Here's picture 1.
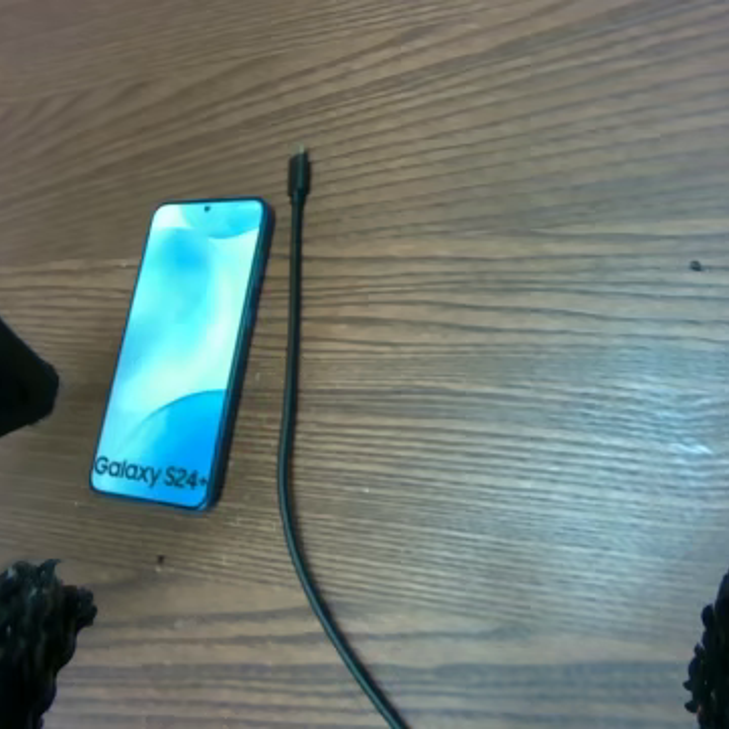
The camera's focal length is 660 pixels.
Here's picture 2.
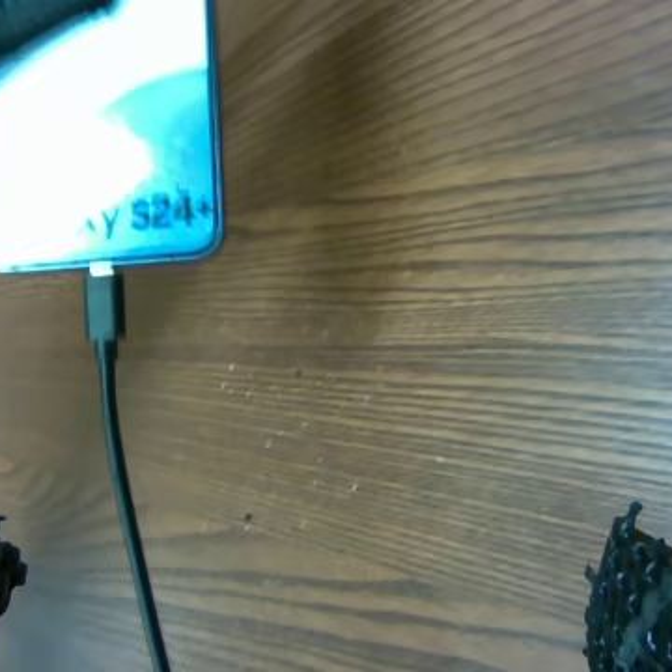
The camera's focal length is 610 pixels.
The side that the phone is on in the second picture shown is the left.
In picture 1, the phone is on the left.
